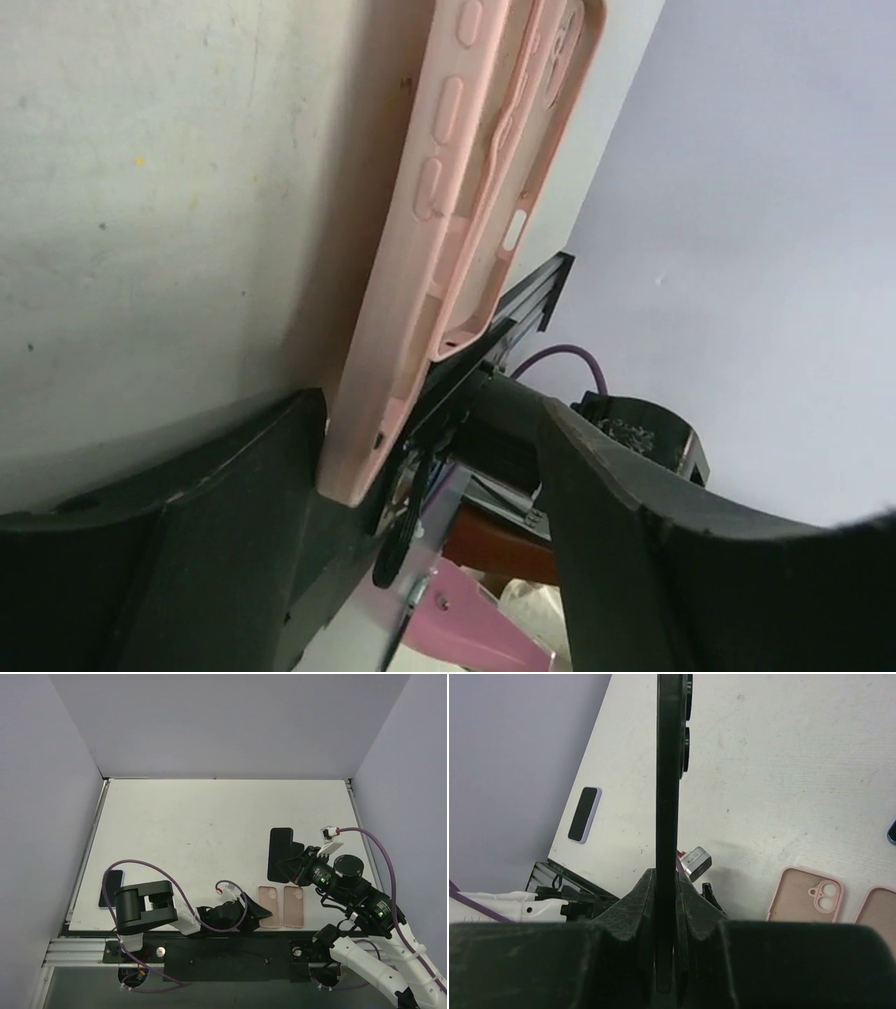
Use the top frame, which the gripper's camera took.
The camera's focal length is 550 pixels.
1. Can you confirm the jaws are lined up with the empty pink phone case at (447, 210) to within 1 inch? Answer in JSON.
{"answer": false}
